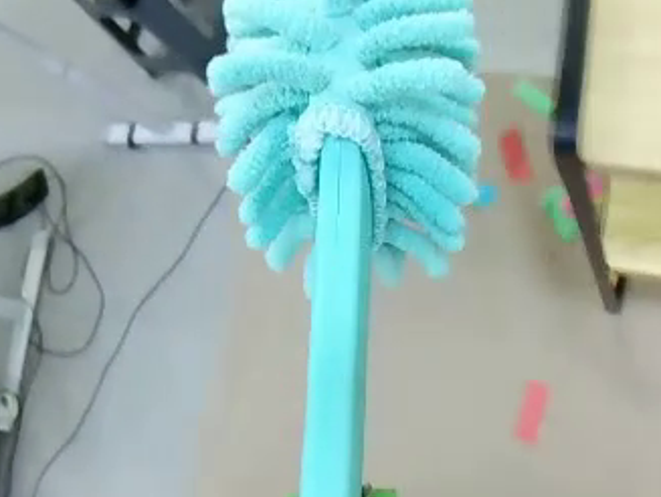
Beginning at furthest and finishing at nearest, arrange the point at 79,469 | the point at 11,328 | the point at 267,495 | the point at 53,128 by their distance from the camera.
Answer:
the point at 53,128 > the point at 11,328 > the point at 79,469 > the point at 267,495

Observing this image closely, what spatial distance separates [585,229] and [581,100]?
105mm

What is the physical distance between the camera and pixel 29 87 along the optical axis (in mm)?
2385

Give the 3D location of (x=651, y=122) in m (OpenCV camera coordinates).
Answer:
(0.121, -0.050, 0.259)

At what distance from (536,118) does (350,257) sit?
0.552 meters

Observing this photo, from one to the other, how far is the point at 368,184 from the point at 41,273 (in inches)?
83.31

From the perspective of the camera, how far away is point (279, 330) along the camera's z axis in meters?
0.697

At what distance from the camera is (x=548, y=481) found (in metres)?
0.558

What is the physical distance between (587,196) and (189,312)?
5.244ft

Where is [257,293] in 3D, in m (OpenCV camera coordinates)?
(-0.071, 0.044, 0.716)

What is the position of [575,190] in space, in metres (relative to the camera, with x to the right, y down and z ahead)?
(0.105, -0.026, 0.305)

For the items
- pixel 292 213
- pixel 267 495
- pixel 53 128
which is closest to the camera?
pixel 292 213

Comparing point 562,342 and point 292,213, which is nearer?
point 292,213

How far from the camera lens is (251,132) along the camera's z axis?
0.501 ft

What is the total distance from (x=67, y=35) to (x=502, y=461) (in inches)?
88.04

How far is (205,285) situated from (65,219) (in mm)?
590

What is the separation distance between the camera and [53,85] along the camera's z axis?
2.324m

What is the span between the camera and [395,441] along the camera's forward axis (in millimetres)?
621

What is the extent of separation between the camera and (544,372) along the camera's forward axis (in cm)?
58.3

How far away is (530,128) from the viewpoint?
63.9 centimetres

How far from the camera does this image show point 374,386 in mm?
642

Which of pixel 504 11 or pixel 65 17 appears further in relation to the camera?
pixel 65 17

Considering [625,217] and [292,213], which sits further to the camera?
[625,217]
